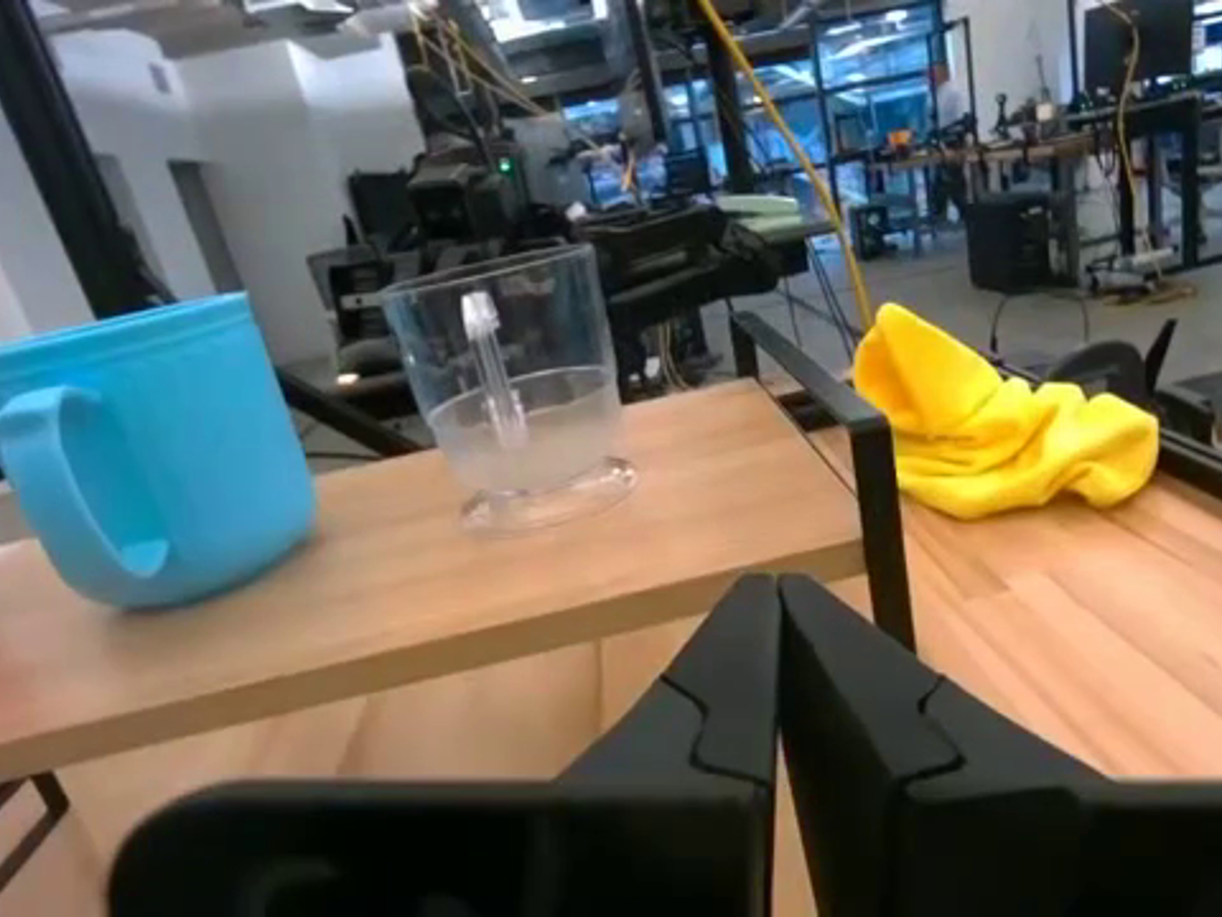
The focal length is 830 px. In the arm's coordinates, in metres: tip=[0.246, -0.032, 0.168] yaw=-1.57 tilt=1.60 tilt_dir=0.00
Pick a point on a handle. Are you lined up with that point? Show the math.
Handle: pixel (54, 416)
Where the gripper would land if it went straight down: below the picture
Gap right in the picture ≈ -0.190 m
Gap up in the picture ≈ 0.119 m
Picture right, in the arm's axes = (cos(yaw), sin(yaw)) = (cos(-1.57), sin(-1.57)) = (0.001, -1.000)
Picture up, in the arm's axes = (-sin(yaw), cos(yaw)) = (1.000, 0.001)
Move = gap right · picture right + gap up · picture up = -0.190 · (0.001, -1.000) + 0.119 · (1.000, 0.001) = (0.119, 0.190) m
Target = tip + move = (0.246, -0.032) + (0.119, 0.190) = (0.365, 0.158) m
Distance to move = √(0.119² + 0.190²) = 0.224 m
Lined up (within 0.02 m)? 0.224 ≥ 0.02, so no
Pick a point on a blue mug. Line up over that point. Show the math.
Blue mug: pixel (128, 406)
Where the gripper would land if it went straight down: below the picture
Gap right in the picture ≈ -0.181 m
Gap up in the picture ≈ 0.134 m
Picture right, in the arm's axes = (cos(yaw), sin(yaw)) = (cos(-1.57), sin(-1.57)) = (0.001, -1.000)
Picture up, in the arm's axes = (-sin(yaw), cos(yaw)) = (1.000, 0.001)
Move = gap right · picture right + gap up · picture up = -0.181 · (0.001, -1.000) + 0.134 · (1.000, 0.001) = (0.134, 0.181) m
Target = tip + move = (0.246, -0.032) + (0.134, 0.181) = (0.380, 0.149) m
Distance to move = √(0.134² + 0.181²) = 0.225 m
Lined up before the move (within 0.02 m)? 0.225 ≥ 0.02, so no
